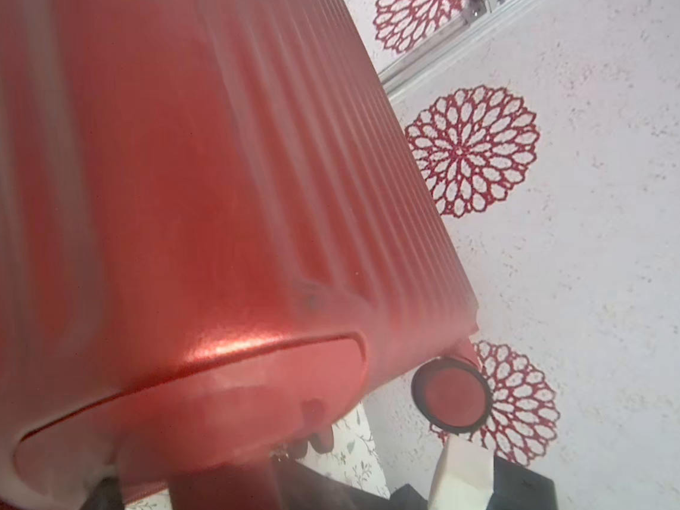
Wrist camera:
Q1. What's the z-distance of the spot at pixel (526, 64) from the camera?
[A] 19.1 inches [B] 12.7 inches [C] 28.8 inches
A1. C

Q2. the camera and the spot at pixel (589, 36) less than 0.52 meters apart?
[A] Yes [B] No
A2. B

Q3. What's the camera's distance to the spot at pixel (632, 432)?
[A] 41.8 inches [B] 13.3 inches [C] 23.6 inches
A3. C

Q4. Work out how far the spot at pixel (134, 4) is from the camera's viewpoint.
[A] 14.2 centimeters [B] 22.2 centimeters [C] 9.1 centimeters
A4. C

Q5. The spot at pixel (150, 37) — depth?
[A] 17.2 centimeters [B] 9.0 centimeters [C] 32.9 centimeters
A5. B

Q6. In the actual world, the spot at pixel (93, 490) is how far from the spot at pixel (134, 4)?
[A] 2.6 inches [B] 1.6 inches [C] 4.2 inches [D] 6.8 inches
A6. C

